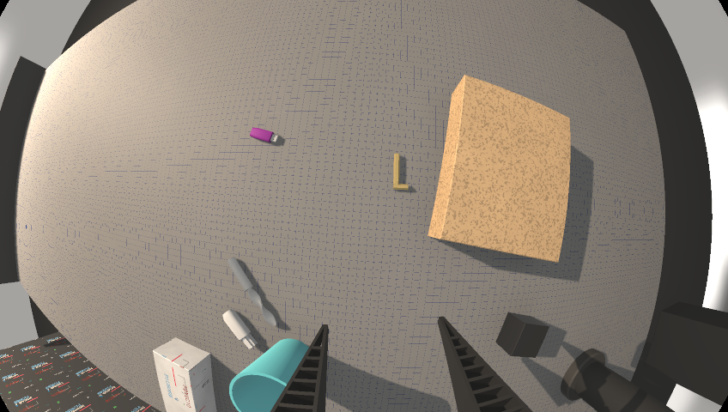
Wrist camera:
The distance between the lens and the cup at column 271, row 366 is 18cm.
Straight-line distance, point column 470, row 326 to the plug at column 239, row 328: 26cm.
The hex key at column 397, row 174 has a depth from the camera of 26cm.
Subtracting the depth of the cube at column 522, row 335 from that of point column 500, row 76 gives 6cm.
